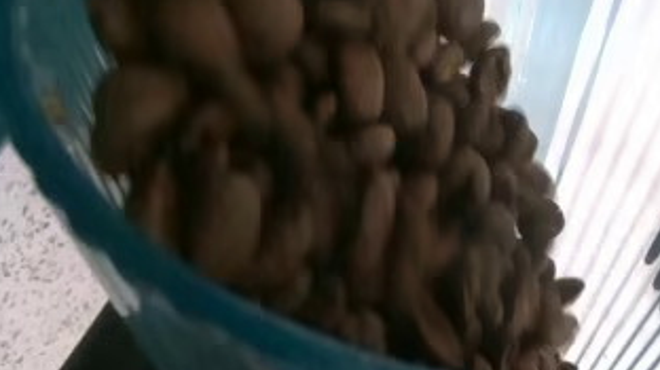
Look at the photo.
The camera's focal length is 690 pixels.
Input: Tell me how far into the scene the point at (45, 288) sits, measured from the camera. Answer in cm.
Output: 28.3 centimeters
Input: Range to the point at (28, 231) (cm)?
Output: 26.1 centimeters
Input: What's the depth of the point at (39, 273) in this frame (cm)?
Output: 27.6 centimeters
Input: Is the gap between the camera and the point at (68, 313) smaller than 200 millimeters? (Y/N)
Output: N
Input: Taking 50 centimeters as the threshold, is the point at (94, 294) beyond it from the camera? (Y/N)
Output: N
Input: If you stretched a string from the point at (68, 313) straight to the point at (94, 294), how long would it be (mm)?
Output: 17 millimeters
